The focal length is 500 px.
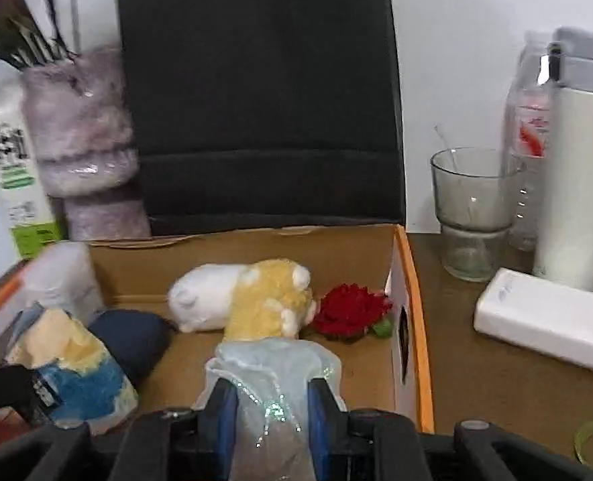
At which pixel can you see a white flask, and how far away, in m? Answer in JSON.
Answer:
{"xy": [579, 165], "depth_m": 0.347}

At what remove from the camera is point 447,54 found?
0.473 metres

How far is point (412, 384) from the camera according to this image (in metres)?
0.259

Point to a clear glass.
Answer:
(472, 212)

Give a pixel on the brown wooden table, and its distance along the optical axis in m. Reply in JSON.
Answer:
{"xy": [506, 392], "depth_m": 0.322}

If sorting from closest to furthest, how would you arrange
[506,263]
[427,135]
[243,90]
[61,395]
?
[61,395] < [243,90] < [506,263] < [427,135]

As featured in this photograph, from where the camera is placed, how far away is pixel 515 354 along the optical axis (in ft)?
1.166

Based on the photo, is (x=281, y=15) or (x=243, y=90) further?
(x=243, y=90)

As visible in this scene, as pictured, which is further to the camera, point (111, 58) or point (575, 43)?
point (111, 58)

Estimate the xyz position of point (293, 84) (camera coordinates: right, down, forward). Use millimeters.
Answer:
(-2, -134, 416)

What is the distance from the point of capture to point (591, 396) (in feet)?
0.992

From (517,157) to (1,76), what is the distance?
0.676 m

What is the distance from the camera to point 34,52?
439 millimetres

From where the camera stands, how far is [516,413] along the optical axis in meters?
0.303

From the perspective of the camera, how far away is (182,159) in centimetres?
47.1

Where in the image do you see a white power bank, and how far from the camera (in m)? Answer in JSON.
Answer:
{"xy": [566, 325], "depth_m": 0.337}

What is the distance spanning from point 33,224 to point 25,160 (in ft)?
0.287

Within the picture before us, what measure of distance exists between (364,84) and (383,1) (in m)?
0.072

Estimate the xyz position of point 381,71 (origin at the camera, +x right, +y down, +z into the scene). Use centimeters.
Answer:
(6.9, -13.7, 38.4)

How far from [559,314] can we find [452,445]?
31.4 centimetres

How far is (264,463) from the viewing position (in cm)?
12.1
